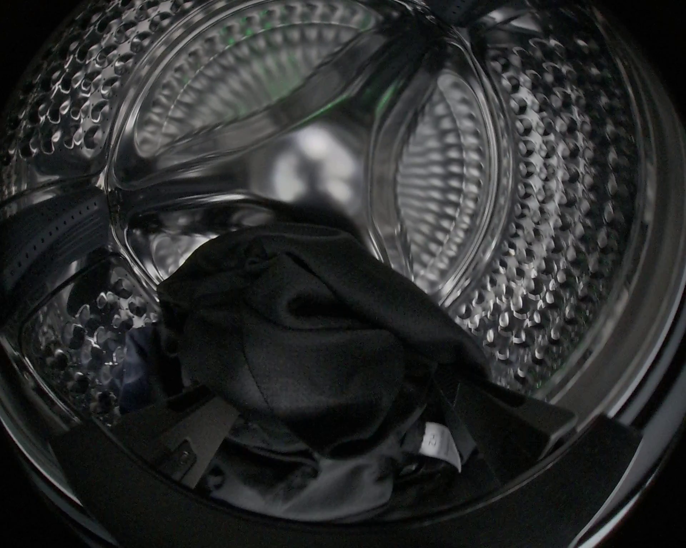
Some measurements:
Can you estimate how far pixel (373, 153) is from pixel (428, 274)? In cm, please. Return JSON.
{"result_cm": 17.1}

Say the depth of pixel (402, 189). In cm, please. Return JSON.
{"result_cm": 15.8}

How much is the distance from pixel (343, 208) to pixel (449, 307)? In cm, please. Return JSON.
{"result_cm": 21.9}

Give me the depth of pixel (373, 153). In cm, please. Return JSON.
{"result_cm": 13.2}

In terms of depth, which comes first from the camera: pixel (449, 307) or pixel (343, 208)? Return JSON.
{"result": "pixel (343, 208)"}

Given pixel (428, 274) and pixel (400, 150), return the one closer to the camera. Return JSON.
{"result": "pixel (400, 150)"}

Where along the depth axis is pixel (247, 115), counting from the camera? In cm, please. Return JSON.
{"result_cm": 10.6}

